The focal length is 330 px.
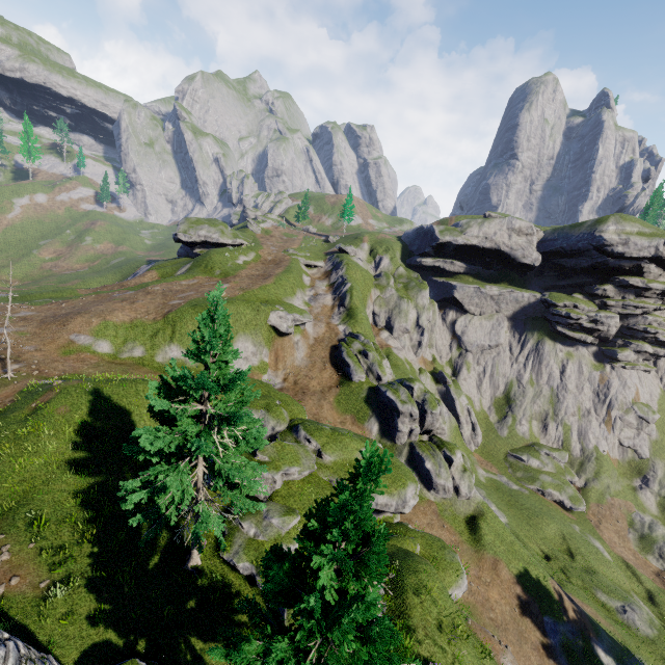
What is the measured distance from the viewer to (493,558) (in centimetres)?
2784

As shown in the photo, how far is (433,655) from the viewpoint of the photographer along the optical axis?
1357 centimetres

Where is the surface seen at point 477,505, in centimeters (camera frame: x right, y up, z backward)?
(1369, -1634, -3141)

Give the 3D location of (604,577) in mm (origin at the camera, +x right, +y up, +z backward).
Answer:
(31538, -28403, -38594)

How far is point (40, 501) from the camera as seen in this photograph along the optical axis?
1586cm

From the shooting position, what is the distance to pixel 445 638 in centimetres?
1427

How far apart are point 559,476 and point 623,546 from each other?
10.6 meters

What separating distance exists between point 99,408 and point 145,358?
13620 mm

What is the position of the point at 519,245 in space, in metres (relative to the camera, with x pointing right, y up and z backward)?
(34.94, 16.25, -62.28)

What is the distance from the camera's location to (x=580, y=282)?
62938 millimetres

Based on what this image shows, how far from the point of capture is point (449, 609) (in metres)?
15.6

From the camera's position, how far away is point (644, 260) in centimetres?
5647

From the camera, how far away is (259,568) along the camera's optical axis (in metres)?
15.4

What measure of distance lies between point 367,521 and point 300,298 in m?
45.0

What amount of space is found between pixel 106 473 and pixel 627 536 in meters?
66.7

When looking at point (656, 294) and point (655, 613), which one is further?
point (656, 294)

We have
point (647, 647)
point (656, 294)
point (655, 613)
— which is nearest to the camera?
point (647, 647)

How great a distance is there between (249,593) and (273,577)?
10.6 metres

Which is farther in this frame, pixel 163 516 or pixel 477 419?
pixel 477 419

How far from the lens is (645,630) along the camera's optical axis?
1271 inches

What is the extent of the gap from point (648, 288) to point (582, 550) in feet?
149

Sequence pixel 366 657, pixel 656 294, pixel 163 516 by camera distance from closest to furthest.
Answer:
pixel 366 657, pixel 163 516, pixel 656 294

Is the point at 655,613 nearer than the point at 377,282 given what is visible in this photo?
Yes
